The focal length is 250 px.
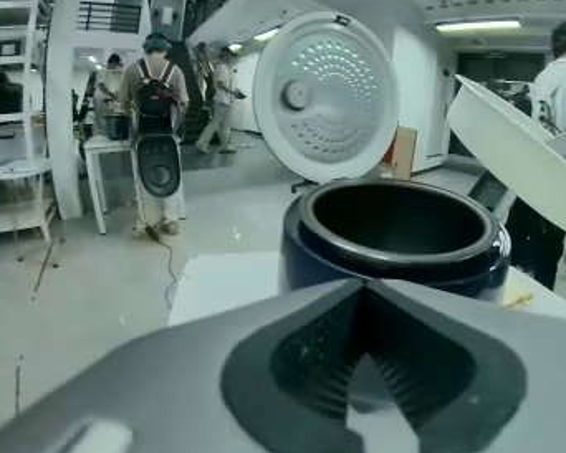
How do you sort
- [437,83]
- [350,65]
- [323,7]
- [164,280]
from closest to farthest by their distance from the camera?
[350,65]
[164,280]
[323,7]
[437,83]

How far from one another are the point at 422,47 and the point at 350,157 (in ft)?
13.586

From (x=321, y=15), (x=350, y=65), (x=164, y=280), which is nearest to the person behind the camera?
(x=321, y=15)

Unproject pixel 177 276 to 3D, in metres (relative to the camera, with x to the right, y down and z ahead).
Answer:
(-0.696, 0.345, 1.744)

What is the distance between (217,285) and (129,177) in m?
2.945

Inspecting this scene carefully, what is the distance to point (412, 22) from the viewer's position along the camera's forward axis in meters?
2.518

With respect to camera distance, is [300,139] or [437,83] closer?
[300,139]

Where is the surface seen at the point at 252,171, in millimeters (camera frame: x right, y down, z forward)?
(-433, -738, 3456)

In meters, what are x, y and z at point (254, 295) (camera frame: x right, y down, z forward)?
(-0.056, 0.129, 0.499)

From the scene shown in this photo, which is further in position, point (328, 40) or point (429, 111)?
point (429, 111)

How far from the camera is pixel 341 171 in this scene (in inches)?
15.33

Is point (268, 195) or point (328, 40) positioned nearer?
point (328, 40)

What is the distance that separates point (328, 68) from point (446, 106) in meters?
5.145

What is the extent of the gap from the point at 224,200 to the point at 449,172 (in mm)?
4109

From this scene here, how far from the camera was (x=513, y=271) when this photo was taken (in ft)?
1.437

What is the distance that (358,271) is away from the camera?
0.202 metres

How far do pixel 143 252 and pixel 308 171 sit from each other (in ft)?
6.521

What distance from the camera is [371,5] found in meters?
2.559

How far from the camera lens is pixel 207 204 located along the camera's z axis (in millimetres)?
2828

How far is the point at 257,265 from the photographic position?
0.588 meters

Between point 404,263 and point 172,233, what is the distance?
230.0cm

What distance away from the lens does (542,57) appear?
214.3 centimetres

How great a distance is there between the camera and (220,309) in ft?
1.523
